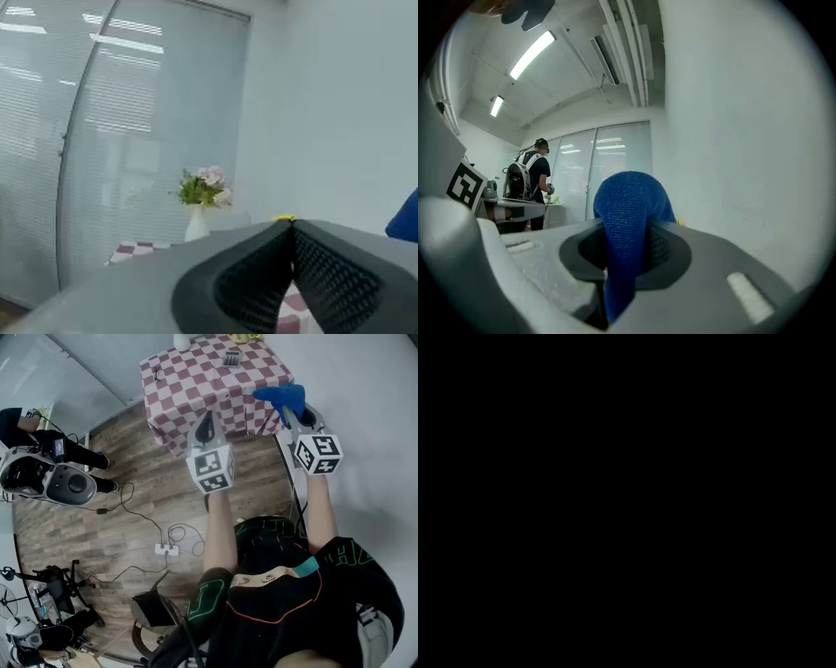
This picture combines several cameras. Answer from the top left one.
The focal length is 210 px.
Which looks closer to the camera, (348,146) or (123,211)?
(348,146)

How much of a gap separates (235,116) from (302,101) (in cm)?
51.6

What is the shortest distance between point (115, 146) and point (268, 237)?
142.0cm

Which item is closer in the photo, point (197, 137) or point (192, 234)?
point (192, 234)

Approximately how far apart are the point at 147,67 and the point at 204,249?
5.027 ft

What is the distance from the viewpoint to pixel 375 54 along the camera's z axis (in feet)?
1.675

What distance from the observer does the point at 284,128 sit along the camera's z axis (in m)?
1.249

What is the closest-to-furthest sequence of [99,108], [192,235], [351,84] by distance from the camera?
1. [351,84]
2. [192,235]
3. [99,108]

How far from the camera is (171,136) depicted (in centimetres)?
140.5

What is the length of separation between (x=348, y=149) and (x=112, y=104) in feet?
4.530

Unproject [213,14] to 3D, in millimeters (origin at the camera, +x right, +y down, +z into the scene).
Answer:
(-48, -1181, 1440)

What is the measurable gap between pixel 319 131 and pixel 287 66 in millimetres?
703

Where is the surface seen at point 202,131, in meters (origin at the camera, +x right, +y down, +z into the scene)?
(-0.050, -0.226, 1.420)

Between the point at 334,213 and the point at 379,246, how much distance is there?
2.652 ft

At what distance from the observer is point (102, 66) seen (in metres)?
1.356

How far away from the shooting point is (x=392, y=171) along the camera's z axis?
1.541ft

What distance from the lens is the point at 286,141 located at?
1.219 metres

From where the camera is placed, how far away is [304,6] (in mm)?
1092

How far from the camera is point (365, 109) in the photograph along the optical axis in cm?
57.6

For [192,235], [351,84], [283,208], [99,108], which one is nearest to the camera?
[351,84]

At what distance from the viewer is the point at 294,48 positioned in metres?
1.204

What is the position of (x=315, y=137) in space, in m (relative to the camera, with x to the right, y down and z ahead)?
(0.493, -0.128, 0.903)
